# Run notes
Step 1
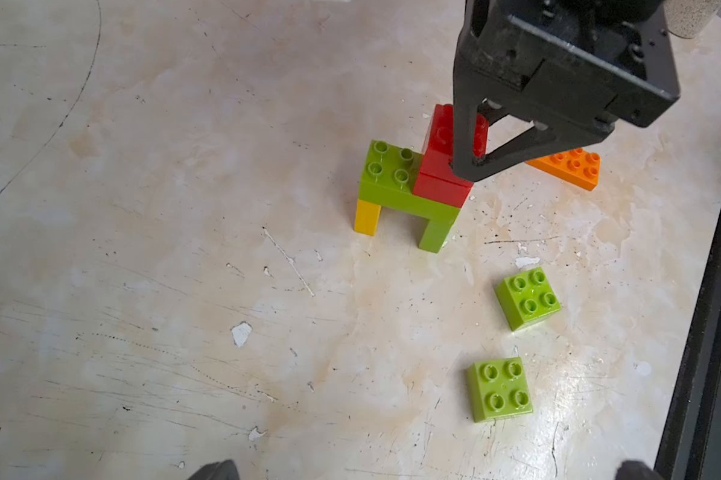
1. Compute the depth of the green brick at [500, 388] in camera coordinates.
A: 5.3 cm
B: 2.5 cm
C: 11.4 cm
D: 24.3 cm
D: 24.3 cm
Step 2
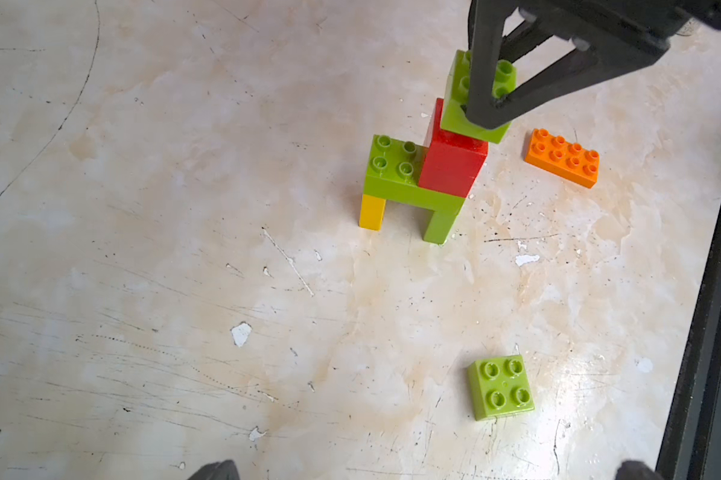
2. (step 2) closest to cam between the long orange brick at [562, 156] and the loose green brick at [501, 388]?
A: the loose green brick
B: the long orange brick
A: the loose green brick
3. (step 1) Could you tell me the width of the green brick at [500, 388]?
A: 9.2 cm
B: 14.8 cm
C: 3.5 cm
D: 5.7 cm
C: 3.5 cm
